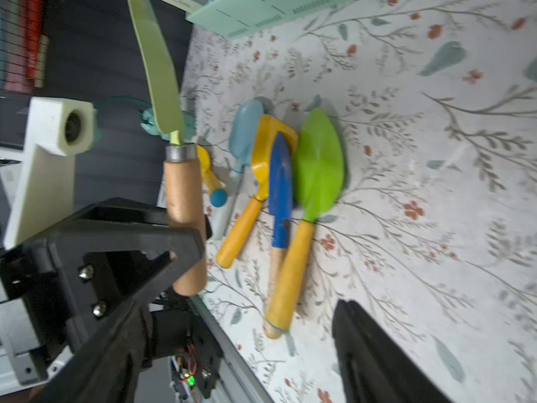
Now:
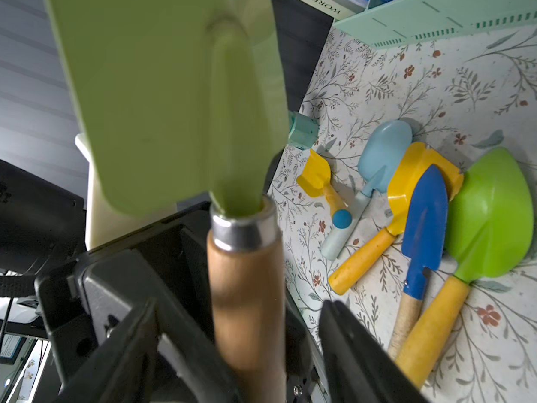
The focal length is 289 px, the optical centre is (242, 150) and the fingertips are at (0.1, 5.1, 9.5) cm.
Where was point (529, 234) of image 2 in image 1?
[342, 171]
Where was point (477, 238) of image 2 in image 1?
[314, 184]
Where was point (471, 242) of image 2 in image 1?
[311, 188]
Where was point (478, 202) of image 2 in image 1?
[310, 155]
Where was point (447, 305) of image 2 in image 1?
[300, 245]
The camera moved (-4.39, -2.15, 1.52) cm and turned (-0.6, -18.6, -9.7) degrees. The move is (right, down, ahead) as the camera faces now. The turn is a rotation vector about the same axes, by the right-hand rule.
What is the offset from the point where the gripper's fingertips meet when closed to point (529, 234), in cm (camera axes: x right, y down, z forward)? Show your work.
Same point in image 1: (342, 171)
Lens distortion: small
With the camera's turn undone = (342, 171) rotated by (0.6, 18.6, 9.7) degrees = (458, 200)
Parallax in x = 458 - 529 = -71 px
Pixels from centre = 458 - 242 = 216 px
Depth = (focal length · move right - pixels from centre · move ahead) / parallax = (289 · (-4.39) - 216 · 1.52) / (-71) = (-1268.71 - 328.32) / (-71) = -1597.03 / (-71) = 22.5 cm
Right of the camera ≈ 22.4 cm
Down from the camera ≈ 6.2 cm
From the fingertips = (right, down, depth) - fingertips = (22.4, 6.2, 22.5) - (0.1, 5.1, 9.5) = (22.3, 1.1, 13.0) cm
Would the fingertips close on that exact spot? no
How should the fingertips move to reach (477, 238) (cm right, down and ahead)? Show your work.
Same point in image 1: (314, 184)
Lens distortion: small
With the camera's turn undone = (314, 184) rotated by (0.6, 18.6, 9.7) degrees = (418, 208)
Parallax in x = 418 - 477 = -59 px
Pixels from centre = 418 - 242 = 176 px
Depth = (focal length · move right - pixels from centre · move ahead) / parallax = (289 · (-4.39) - 176 · 1.52) / (-59) = (-1268.71 - 267.52) / (-59) = -1536.23 / (-59) = 26.0 cm
Right of the camera ≈ 21.2 cm
Down from the camera ≈ 7.4 cm
From the fingertips = (right, down, depth) - fingertips = (21.2, 7.4, 26.0) - (0.1, 5.1, 9.5) = (21.1, 2.3, 16.5) cm
Would the fingertips close on that exact spot? no
